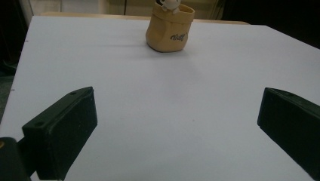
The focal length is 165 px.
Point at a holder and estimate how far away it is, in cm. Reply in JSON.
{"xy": [170, 28], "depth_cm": 28.7}
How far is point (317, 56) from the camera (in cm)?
48.2
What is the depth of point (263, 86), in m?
0.291
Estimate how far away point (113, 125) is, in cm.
17.0
